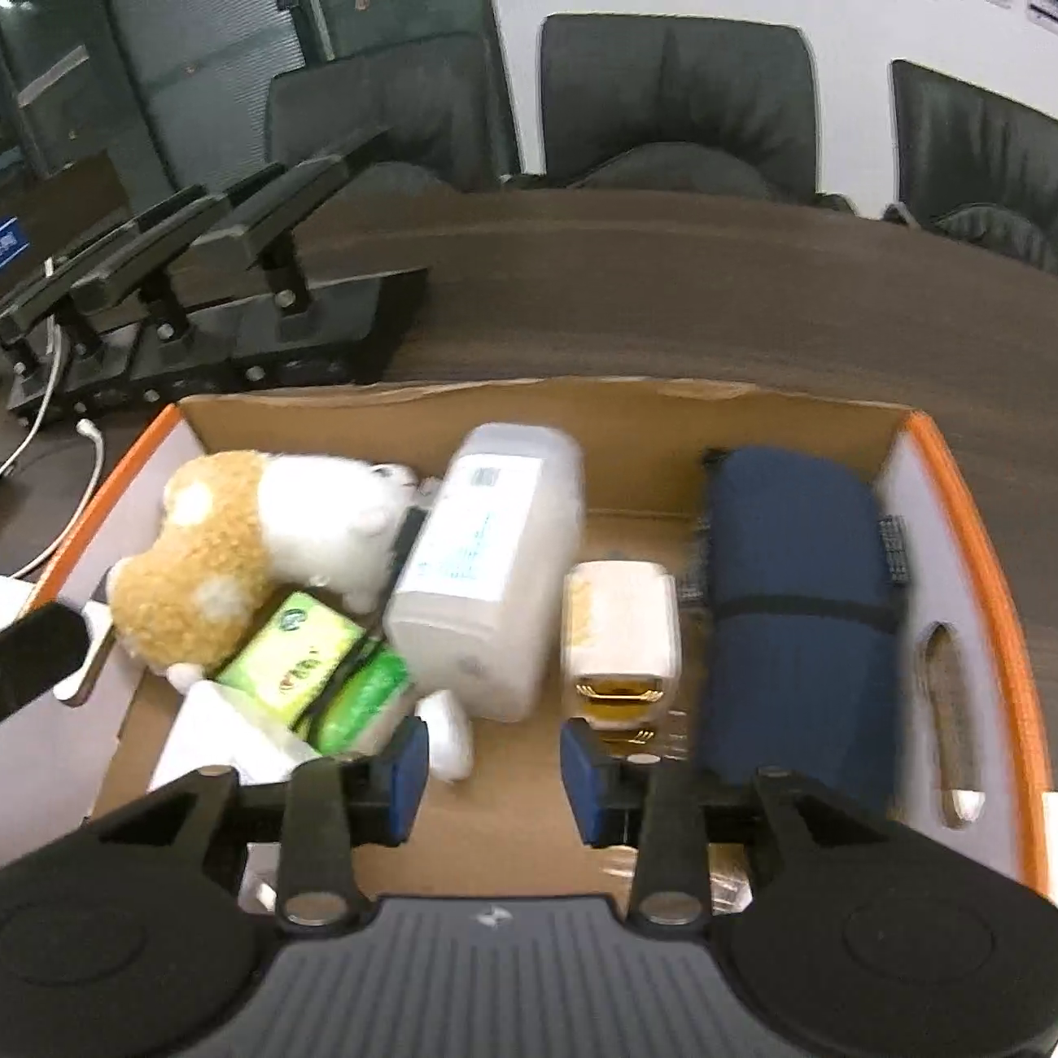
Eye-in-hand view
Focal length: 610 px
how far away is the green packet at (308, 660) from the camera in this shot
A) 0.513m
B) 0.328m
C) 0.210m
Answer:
C
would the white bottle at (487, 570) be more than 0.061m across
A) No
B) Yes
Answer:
A
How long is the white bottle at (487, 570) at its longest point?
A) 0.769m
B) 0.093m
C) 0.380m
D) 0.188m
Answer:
B
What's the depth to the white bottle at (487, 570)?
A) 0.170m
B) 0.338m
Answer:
A
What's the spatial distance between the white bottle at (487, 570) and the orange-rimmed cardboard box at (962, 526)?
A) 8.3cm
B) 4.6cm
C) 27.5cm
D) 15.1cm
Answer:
D
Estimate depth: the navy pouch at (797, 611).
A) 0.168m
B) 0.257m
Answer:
A
